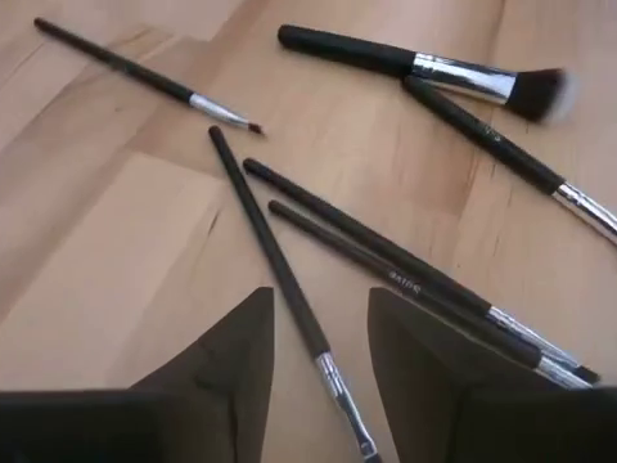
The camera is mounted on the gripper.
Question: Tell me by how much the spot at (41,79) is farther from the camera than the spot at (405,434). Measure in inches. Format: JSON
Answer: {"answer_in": 4.0}

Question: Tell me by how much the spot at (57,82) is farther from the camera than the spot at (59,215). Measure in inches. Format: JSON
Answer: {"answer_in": 1.5}

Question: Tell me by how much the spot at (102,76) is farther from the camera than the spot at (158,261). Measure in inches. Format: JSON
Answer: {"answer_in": 1.9}

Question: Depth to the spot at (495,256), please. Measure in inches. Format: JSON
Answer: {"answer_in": 6.1}

